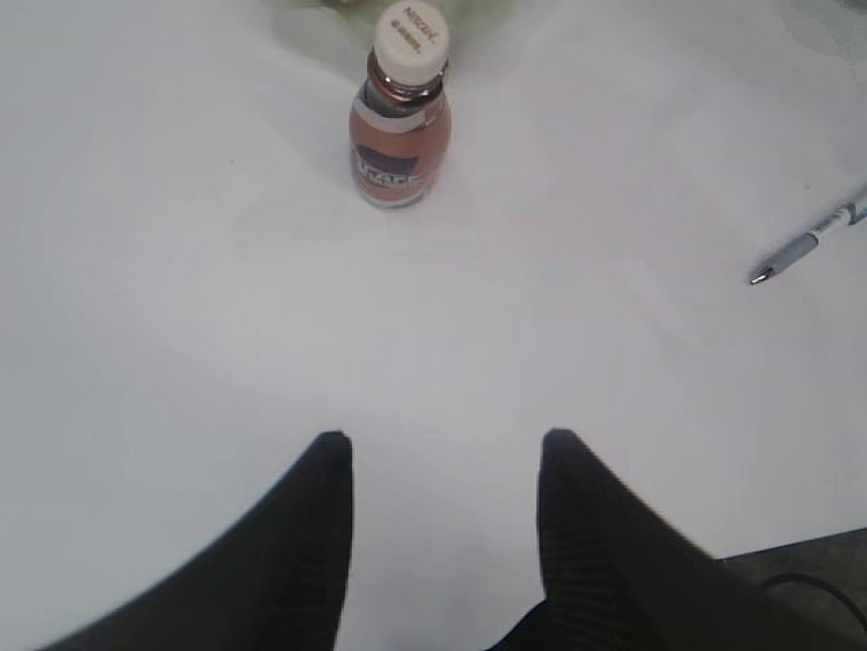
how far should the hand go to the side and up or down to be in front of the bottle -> Shift 0.02 m to the left and 0.04 m up.
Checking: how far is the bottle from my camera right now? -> About 0.32 m.
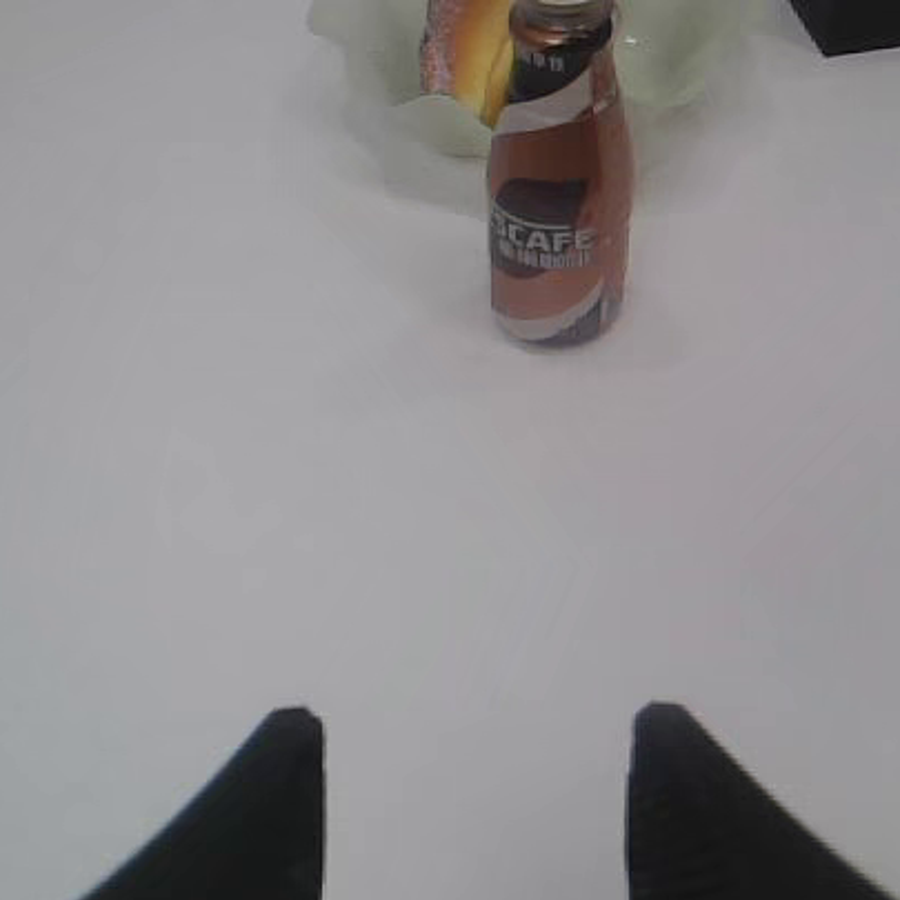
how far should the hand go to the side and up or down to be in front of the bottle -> Shift 0.03 m to the right and 0.05 m up.
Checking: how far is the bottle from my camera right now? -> About 0.40 m.
